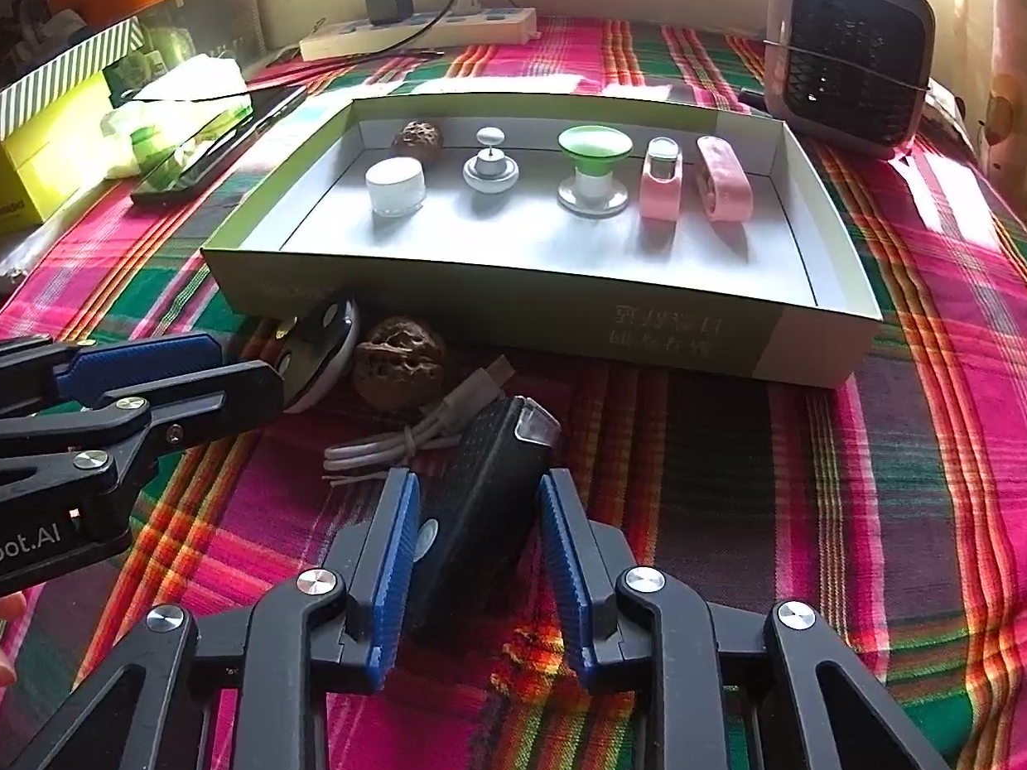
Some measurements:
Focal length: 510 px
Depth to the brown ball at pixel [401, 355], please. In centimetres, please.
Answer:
14.5 centimetres or so.
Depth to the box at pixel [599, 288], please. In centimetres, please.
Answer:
14.3 centimetres or so.
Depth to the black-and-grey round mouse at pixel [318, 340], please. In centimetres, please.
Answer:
15.7 centimetres or so.
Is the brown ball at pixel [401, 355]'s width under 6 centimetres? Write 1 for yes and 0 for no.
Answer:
1
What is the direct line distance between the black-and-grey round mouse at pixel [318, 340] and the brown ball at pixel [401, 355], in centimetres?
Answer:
Best guess: 3.2 centimetres.
